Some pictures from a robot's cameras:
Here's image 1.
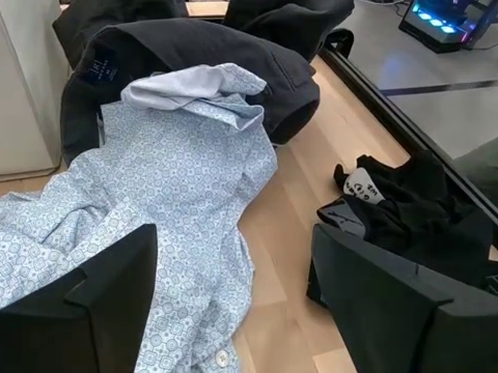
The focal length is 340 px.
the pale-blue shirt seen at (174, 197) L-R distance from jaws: Left by 3.6cm.
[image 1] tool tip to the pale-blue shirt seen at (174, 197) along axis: 18.1cm.
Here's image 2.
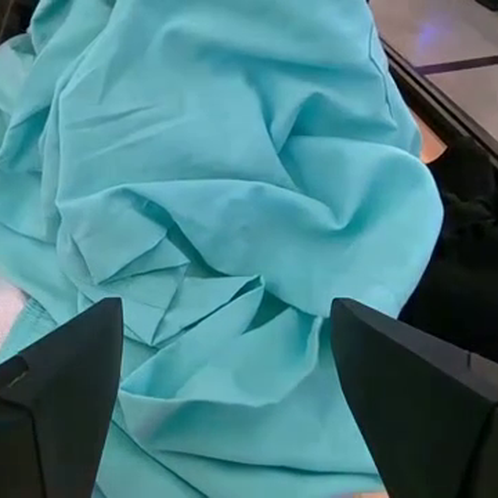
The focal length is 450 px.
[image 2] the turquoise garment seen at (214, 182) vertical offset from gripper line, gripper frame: Up by 1.1cm.
